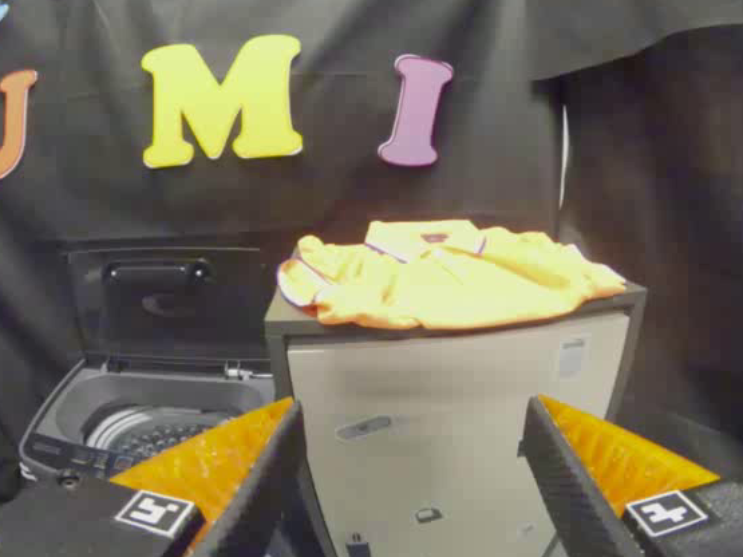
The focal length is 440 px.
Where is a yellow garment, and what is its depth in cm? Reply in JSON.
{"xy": [445, 275], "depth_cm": 48.4}
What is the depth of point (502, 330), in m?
0.387
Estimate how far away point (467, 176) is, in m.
1.055
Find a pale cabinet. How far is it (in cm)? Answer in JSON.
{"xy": [457, 459], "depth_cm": 42.2}
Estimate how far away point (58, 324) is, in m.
0.837
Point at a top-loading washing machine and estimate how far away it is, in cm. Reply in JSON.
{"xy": [142, 419], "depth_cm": 61.2}
